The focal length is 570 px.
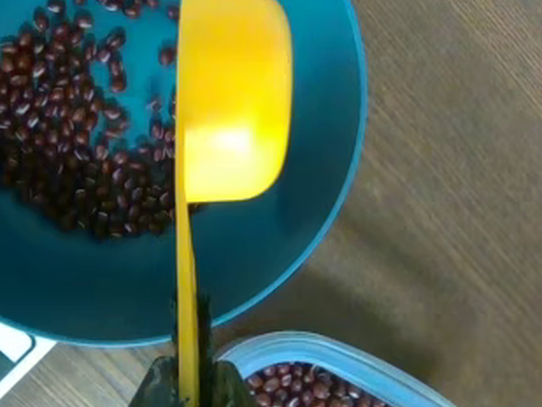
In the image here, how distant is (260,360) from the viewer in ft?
0.763

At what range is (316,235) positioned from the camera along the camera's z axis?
7.96 inches

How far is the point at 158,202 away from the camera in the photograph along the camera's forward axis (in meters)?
0.244

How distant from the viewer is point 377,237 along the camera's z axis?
0.322m

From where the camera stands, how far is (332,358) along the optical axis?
0.239 meters

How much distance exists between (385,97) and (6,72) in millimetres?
196

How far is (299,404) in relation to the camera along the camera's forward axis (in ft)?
0.873

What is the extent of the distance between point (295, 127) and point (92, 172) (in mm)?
87

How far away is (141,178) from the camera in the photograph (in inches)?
9.47

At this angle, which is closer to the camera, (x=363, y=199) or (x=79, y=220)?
(x=79, y=220)

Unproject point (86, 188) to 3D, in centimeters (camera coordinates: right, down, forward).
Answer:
(-7.8, -0.6, 23.4)

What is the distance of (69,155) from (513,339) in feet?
0.894

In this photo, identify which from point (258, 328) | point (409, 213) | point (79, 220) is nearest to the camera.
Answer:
point (79, 220)

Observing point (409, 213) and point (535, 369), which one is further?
point (535, 369)

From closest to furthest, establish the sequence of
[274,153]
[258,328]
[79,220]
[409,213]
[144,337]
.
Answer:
[274,153] → [144,337] → [79,220] → [258,328] → [409,213]

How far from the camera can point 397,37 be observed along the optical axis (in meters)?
0.318

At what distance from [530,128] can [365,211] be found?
0.112 m

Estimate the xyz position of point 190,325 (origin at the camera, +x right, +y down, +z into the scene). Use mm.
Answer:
(-13, 20, 92)

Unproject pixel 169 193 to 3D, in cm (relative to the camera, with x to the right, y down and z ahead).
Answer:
(-4.5, -0.4, 24.5)

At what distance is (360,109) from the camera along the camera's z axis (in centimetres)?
20.4

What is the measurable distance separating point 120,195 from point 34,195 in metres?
0.036

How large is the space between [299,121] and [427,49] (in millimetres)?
129

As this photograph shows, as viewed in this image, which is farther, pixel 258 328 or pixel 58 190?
pixel 258 328
